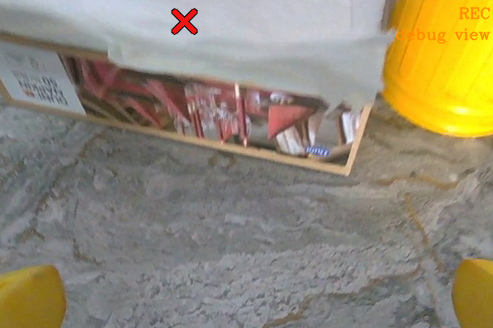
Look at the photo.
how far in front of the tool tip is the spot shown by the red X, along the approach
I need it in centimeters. 18 centimetres
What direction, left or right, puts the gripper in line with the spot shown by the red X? left
